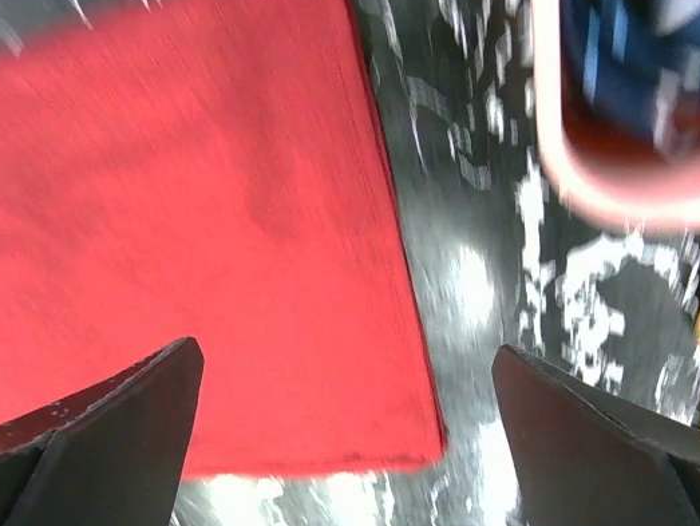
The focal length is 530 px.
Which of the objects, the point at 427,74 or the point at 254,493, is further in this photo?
the point at 254,493

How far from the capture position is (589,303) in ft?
0.756

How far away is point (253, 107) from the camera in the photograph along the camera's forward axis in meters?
0.224

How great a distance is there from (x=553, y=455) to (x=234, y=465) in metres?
0.247

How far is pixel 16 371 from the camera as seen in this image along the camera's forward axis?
310mm

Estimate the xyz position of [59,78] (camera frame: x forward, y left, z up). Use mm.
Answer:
(236, 130, 83)

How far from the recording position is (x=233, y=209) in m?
0.244

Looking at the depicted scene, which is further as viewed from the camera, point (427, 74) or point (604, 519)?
point (427, 74)

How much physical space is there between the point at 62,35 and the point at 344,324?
0.589 feet

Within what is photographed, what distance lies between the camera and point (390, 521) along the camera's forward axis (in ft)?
0.999

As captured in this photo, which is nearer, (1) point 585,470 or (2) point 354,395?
(1) point 585,470

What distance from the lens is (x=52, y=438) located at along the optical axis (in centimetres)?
7.9

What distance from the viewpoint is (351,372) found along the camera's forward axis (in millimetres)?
268

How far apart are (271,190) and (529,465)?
6.39 inches

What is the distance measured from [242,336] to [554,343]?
0.153 m

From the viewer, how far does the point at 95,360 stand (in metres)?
0.296

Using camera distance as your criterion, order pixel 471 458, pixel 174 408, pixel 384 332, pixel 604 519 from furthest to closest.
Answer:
pixel 471 458, pixel 384 332, pixel 174 408, pixel 604 519

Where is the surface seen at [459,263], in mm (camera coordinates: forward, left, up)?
(235, -49, 0)

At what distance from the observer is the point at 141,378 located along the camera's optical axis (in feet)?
0.365

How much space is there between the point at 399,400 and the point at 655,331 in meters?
0.123

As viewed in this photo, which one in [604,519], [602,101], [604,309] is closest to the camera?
[604,519]

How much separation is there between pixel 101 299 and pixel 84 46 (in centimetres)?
12.5

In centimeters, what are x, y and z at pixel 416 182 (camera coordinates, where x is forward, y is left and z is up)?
(22.4, -2.8, 3.4)
